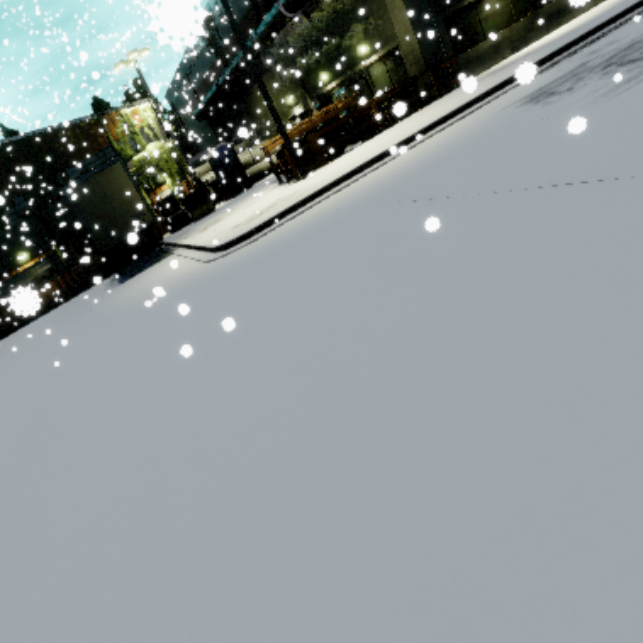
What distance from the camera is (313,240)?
433 inches

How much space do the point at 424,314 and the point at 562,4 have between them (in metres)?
24.7

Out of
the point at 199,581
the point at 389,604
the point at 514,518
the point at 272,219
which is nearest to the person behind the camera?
the point at 389,604

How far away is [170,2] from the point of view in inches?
59.2

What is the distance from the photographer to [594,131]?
8.49 m

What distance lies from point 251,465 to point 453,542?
6.14 ft

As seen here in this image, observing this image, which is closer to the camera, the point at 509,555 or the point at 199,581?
the point at 509,555

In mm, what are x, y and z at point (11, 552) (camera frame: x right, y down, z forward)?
(-2879, 2142, 4473)

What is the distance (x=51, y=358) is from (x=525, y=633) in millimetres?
13631

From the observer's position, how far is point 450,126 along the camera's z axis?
16.0m

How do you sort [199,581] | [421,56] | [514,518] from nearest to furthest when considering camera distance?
[514,518], [199,581], [421,56]

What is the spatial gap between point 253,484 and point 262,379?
186cm

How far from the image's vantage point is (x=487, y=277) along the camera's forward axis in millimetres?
5445

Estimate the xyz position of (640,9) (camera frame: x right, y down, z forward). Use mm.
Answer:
(8768, -8639, 18061)

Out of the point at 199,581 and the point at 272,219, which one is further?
the point at 272,219

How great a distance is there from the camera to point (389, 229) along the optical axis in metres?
8.88

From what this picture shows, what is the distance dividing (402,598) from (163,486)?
2.60 metres

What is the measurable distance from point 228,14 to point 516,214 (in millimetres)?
15136

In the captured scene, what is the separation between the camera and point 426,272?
6.33 metres

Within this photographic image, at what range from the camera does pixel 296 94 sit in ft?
111

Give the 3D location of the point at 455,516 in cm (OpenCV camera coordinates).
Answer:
(67, 101, 280)

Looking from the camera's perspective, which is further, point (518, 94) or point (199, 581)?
point (518, 94)

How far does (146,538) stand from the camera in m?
3.75
